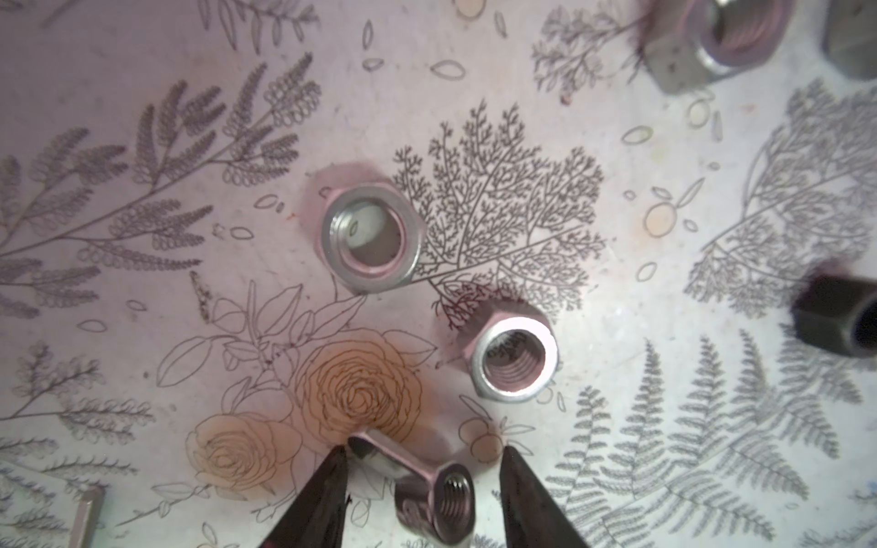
Query: How far is the threaded bore seen at (453,504) from where the fingertips are? In cm, please. Tell me briefly.
Result: Distance is 1.3 centimetres.
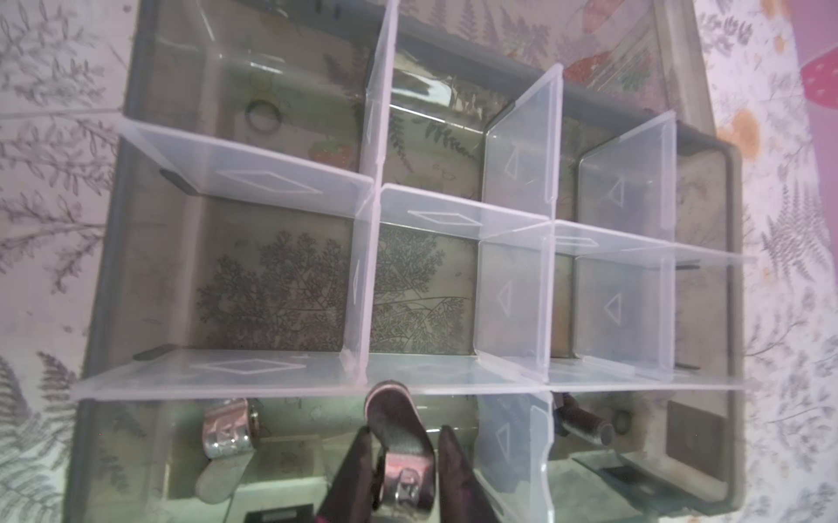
Query: How far is the silver wing nut seen at (398,452) from where the fingertips are? In cm, please. Tell me briefly.
Result: Distance is 1.0 centimetres.
